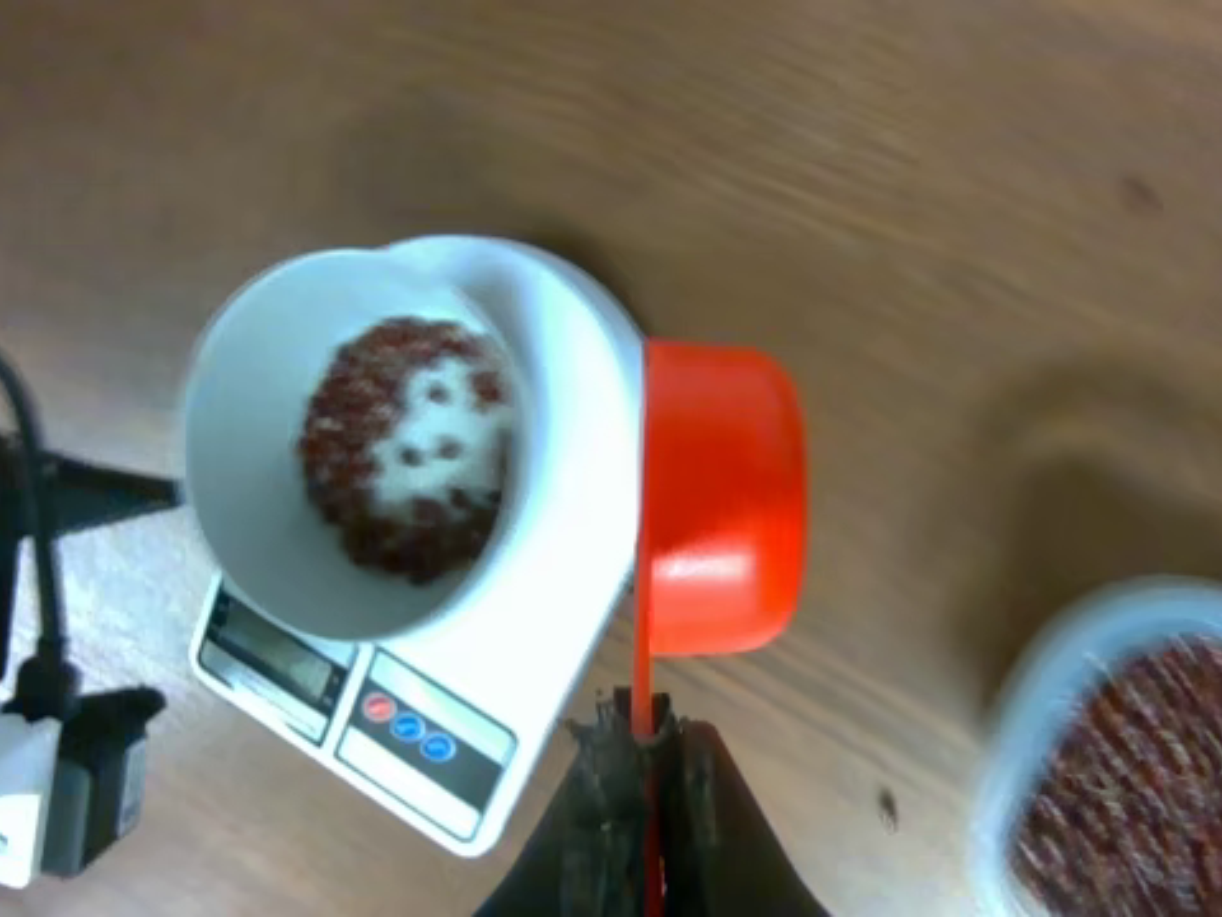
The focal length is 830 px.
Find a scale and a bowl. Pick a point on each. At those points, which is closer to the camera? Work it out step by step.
Scale: pixel (423, 711), depth ≈ 31.9 cm
Bowl: pixel (322, 296), depth ≈ 26.9 cm
Depths: 26.9 < 31.9
Answer: bowl
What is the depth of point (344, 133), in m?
0.347
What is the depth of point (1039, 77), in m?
0.285
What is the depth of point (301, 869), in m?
0.356
